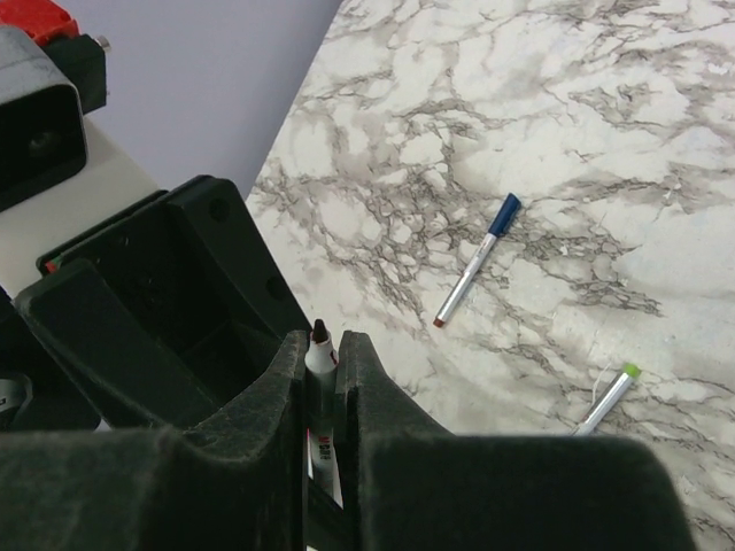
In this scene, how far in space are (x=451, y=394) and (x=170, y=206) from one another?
0.351 meters

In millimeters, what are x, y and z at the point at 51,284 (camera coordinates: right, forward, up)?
(-87, 133, -2)

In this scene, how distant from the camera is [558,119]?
0.465 meters

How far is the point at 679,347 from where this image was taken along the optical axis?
360 mm

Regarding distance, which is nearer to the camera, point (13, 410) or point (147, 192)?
point (147, 192)

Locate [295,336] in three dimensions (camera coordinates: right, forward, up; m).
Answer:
(-0.020, 0.134, -0.017)

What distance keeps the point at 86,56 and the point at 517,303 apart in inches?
15.01

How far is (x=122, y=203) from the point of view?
162mm

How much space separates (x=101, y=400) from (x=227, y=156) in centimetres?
64.1

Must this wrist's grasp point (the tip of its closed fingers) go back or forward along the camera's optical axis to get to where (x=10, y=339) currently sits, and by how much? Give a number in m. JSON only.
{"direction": "forward", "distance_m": 0.059}

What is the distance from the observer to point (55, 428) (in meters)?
0.234

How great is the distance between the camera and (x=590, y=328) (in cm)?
39.9

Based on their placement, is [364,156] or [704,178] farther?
[364,156]

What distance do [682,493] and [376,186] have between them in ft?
1.322

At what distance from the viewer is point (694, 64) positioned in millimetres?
407

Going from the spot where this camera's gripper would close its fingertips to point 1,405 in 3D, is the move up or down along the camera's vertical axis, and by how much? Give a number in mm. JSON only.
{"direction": "down", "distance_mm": 43}

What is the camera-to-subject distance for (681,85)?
409 millimetres

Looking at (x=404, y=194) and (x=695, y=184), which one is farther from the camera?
(x=404, y=194)

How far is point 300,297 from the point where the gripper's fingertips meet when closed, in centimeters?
46.3

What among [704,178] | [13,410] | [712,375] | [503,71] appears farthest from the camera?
[503,71]

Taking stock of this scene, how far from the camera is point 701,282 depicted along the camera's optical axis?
14.30 inches

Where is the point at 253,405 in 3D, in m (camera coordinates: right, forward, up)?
(-0.020, 0.087, -0.023)

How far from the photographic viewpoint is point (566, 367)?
0.402 metres

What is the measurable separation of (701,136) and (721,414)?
0.209 metres

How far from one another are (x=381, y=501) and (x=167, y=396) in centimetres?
12.8

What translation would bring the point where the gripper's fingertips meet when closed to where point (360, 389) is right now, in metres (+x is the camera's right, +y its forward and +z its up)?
(0.009, -0.054, -0.002)

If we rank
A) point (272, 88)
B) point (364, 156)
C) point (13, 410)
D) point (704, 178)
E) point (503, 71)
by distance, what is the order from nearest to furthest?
point (13, 410) → point (704, 178) → point (503, 71) → point (364, 156) → point (272, 88)
